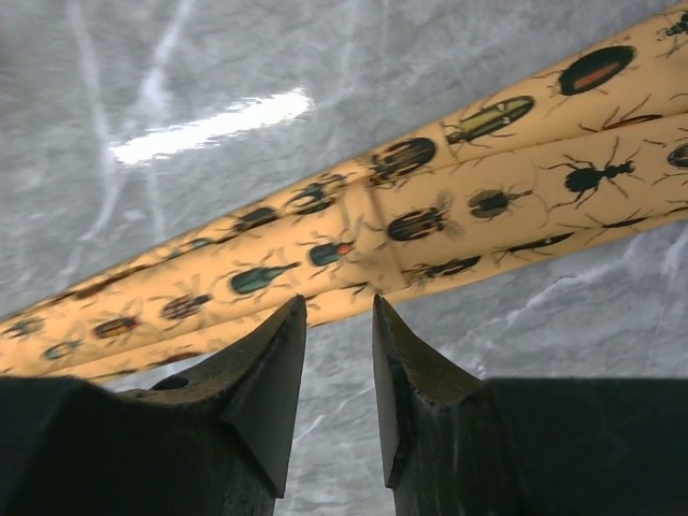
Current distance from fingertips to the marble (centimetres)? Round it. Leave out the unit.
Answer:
9
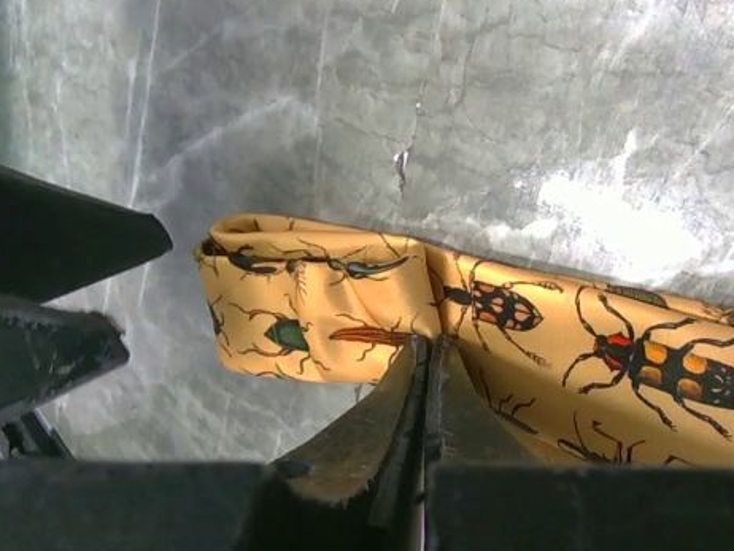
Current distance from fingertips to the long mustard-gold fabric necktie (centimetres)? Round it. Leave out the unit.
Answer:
5
